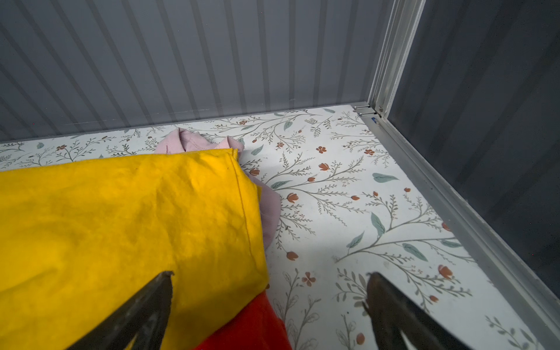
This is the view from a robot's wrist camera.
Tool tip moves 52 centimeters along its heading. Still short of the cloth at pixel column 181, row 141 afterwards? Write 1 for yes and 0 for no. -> 0
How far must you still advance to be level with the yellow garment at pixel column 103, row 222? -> Something like 2.3 centimeters.
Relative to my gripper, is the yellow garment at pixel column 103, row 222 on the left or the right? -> Going by the photo, left.
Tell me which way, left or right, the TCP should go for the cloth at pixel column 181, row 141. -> left
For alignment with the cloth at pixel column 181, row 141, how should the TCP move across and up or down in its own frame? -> You'd move 15.7 centimeters left and 3.0 centimeters down.
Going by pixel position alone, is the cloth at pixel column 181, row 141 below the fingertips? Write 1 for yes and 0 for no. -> 0.
